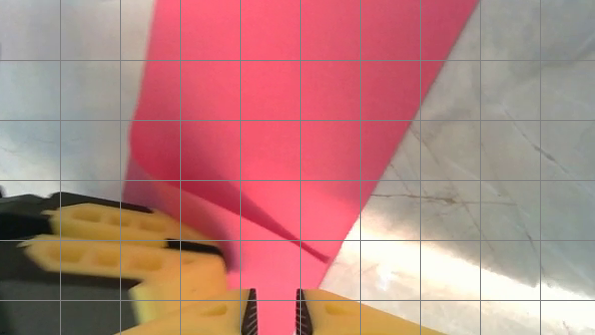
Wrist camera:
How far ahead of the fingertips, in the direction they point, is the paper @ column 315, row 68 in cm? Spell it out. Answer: Four centimetres.
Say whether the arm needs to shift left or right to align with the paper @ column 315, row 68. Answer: Right.
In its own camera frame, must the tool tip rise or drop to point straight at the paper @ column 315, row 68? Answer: Up.
